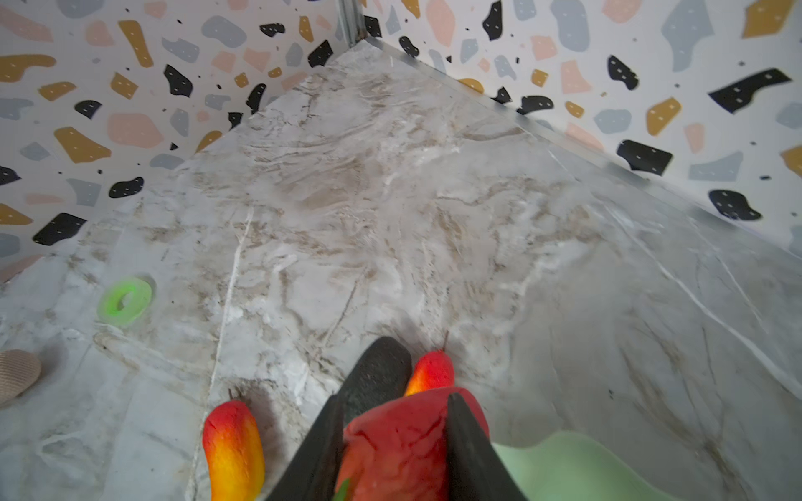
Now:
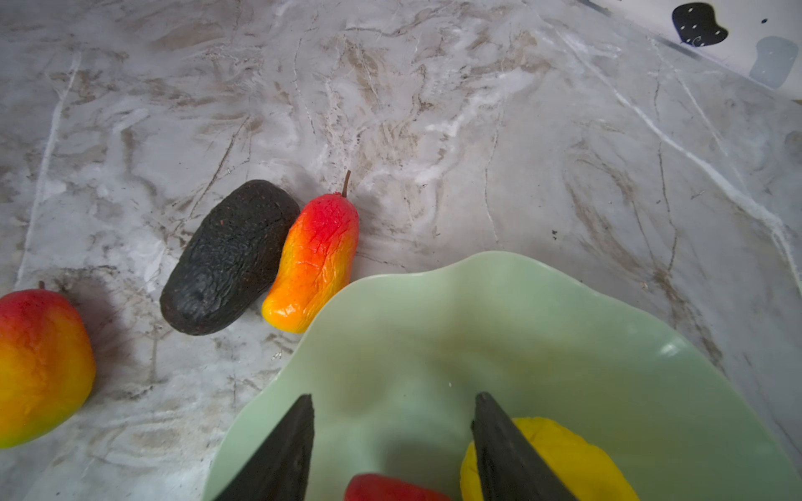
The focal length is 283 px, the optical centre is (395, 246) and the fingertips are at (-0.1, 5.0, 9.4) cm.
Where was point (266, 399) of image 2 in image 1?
out of view
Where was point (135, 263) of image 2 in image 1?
[288, 379]
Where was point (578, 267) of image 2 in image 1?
[634, 430]
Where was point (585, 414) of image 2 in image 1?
out of view
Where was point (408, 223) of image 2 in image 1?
[488, 370]
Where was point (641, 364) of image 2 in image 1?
out of view
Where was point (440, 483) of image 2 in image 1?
out of view
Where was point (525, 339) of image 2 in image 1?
out of view
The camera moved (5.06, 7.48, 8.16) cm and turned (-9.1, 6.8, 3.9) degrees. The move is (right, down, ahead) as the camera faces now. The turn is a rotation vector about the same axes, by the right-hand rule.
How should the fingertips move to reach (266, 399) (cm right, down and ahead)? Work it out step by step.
Match in image 1: out of view, so can't triangulate
Estimated depth ≈ 11.1 cm
Right of the camera ≈ -5.0 cm
Down from the camera ≈ 5.6 cm
From the fingertips = (right, down, depth) - fingertips = (-5.0, 5.6, 11.1) - (-0.1, 5.0, 9.4) = (-4.9, 0.6, 1.7) cm
Between the fingers? maybe
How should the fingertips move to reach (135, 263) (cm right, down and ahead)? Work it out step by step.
Match in image 1: (288, 379)
Lens distortion: small
With the camera's turn undone = (288, 379) rotated by (9.1, -6.8, -3.9) degrees = (264, 340)
Shift in x = 264 - 135 = 129 px
Pixels from centre = 264 - 395 = -131 px
Depth = (focal length · move right - pixels from centre · move ahead) / shift = (283 · 5.06 - (-131) · 8.16) / 129 = (1431.98 - (-1068.96)) / 129 = 2500.94 / 129 = 19.4 cm
Right of the camera = (x - centre x) · depth / focal length = (135 - 395) · 19.4 / 283 = -17.8 cm
Down from the camera = (y - centre y) · depth / focal length = (263 - 246) · 19.4 / 283 = 1.2 cm
From the fingertips = (right, down, depth) - fingertips = (-17.8, 1.2, 19.4) - (-0.1, 5.0, 9.4) = (-17.7, -3.8, 10.0) cm
Between the fingers? no
